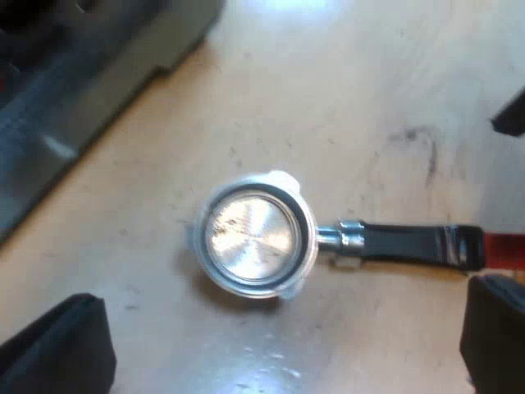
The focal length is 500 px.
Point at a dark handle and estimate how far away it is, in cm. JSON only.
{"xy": [406, 244], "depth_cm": 27.5}
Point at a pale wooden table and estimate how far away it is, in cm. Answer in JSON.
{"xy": [328, 98], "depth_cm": 34.0}
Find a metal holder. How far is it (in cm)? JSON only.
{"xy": [258, 236], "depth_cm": 26.6}
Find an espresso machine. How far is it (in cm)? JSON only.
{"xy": [74, 89], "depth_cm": 24.9}
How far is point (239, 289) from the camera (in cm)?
24.9
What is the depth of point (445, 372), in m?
0.267
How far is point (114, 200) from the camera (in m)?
0.280
